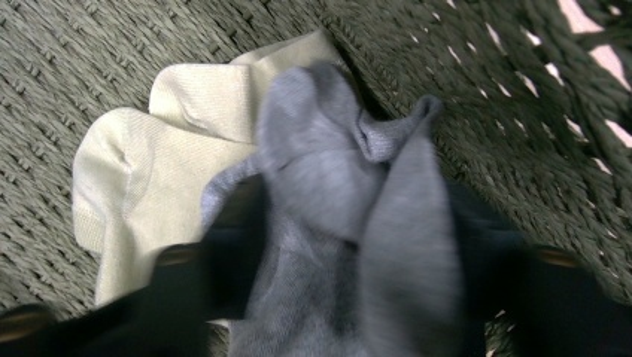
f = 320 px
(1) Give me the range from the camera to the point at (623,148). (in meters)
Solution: Maybe 0.067 m.
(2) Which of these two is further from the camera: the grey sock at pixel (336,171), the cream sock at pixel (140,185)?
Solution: The cream sock lies farther out.
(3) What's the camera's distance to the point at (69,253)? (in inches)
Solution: 6.5 in, roughly.
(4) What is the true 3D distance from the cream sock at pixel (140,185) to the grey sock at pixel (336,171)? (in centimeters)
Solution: About 8.7 cm apart.
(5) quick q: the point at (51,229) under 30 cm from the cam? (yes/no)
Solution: yes
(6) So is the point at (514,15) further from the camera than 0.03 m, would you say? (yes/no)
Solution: yes
